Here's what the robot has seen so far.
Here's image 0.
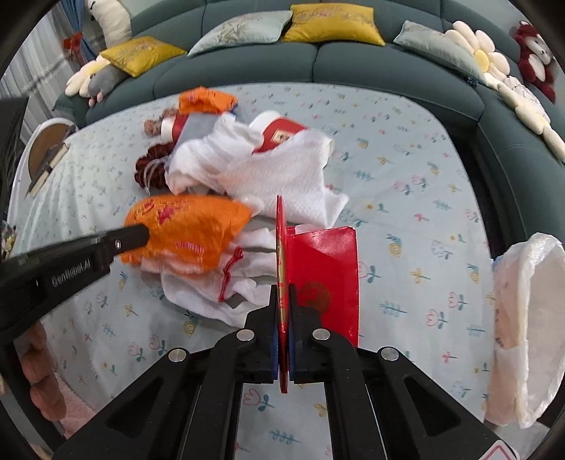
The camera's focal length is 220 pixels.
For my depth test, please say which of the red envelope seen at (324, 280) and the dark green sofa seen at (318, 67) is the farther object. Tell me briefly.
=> The dark green sofa, I'd say.
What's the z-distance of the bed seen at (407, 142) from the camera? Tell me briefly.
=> About 243 millimetres from the camera.
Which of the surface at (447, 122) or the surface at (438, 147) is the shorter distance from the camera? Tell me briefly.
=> Should be the surface at (438, 147).
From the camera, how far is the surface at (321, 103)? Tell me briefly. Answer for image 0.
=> Its depth is about 297 millimetres.
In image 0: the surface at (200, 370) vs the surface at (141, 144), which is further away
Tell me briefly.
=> That's the surface at (141, 144).
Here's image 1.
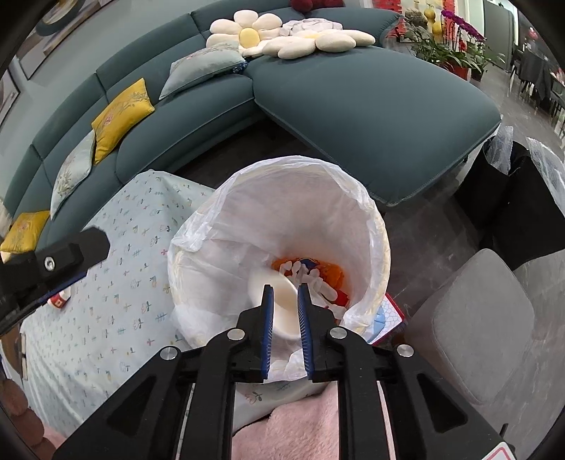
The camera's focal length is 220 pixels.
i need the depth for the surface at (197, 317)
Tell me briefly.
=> Around 213 millimetres.
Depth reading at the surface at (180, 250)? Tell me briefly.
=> It's roughly 248 millimetres from the lens.
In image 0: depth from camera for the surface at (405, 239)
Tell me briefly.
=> The depth is 181 millimetres.
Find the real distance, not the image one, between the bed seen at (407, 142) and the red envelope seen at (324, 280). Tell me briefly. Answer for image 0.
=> That's roughly 237 millimetres.
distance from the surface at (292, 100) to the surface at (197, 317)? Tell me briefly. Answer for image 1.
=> Around 612 millimetres.
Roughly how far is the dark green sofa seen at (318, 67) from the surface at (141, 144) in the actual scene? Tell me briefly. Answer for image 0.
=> 624 millimetres or so.
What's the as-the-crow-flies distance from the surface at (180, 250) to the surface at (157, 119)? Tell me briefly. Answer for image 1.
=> Just about 824 millimetres.
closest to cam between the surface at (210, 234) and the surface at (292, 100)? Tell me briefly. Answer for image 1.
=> The surface at (210, 234) is nearer the lens.
